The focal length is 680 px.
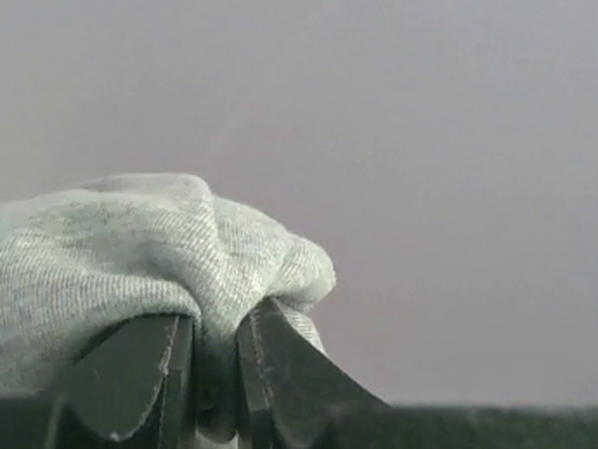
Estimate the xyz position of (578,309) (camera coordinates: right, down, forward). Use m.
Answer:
(0.235, 0.071, 0.606)

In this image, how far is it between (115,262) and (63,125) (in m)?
0.38

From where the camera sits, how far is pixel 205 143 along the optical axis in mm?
478

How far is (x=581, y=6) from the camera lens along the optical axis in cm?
41.7

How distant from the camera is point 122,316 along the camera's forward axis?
107 mm

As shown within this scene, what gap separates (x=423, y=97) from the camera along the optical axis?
459 mm

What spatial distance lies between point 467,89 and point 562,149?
8.9cm

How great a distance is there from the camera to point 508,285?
584 mm

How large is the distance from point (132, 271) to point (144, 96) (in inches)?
14.04

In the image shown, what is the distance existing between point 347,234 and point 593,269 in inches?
7.94

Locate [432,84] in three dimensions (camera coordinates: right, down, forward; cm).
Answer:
(8.6, -9.2, 45.2)

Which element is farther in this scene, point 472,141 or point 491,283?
point 491,283

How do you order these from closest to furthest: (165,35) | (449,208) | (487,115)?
(165,35) → (487,115) → (449,208)

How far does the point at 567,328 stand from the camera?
2.043 ft

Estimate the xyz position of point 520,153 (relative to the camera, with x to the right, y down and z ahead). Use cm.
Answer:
(15.3, -5.0, 49.1)

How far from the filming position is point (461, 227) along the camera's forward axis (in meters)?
0.54

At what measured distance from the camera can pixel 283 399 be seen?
7.9 centimetres

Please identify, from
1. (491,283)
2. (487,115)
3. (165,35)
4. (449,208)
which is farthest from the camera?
(491,283)

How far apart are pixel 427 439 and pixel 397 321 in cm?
58.8

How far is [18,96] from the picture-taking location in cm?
44.5

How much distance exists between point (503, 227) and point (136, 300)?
1.539ft

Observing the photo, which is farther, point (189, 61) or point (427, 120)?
point (427, 120)

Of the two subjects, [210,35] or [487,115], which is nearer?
[210,35]
